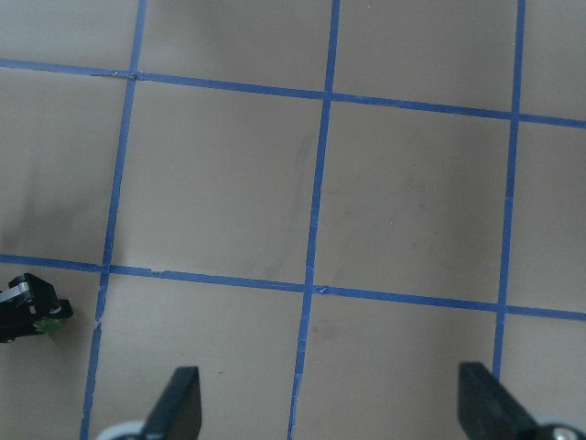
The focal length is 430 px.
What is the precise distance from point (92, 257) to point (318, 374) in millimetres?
302

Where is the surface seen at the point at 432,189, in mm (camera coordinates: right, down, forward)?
(169, -39, 519)

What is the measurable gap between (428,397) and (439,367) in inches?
1.51

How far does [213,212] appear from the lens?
512 millimetres

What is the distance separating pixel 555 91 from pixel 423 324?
0.332 meters

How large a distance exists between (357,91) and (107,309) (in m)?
0.399

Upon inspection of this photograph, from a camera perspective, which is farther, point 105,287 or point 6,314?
point 105,287

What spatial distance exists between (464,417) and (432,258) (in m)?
0.392

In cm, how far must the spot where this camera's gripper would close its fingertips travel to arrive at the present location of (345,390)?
37.8

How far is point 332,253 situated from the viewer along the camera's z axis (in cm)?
51.3

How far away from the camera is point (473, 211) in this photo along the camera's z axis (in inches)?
20.43

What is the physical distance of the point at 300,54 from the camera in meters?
0.522

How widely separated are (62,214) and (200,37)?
0.271 meters

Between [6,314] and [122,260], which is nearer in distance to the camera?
[6,314]

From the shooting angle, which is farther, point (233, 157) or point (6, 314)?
point (233, 157)

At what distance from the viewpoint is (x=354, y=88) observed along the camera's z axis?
52.2 centimetres

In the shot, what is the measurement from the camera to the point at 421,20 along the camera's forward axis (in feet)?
1.730

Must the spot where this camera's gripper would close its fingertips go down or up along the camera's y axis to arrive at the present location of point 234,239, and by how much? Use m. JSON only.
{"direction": "up", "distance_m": 0.036}

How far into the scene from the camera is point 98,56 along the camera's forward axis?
0.517 meters

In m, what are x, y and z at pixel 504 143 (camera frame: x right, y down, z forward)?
(0.260, -0.096, 0.523)

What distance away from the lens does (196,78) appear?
518mm

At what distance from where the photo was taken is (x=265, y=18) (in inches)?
20.59

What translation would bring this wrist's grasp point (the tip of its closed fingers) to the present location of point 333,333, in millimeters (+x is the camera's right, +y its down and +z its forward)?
(35, 76, 349)

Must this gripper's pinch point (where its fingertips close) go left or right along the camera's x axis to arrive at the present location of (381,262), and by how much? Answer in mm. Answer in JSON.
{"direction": "right", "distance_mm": 93}

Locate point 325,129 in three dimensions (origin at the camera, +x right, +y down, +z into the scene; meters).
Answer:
(0.038, -0.112, 0.519)
